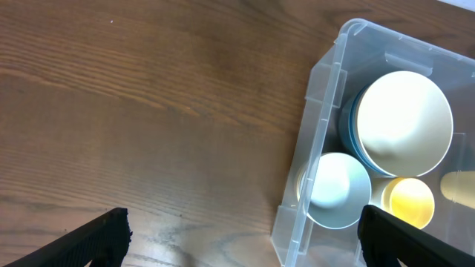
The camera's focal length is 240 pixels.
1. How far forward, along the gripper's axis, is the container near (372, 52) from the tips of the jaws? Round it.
About 34 cm.
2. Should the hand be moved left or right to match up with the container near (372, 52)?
Right, I think.
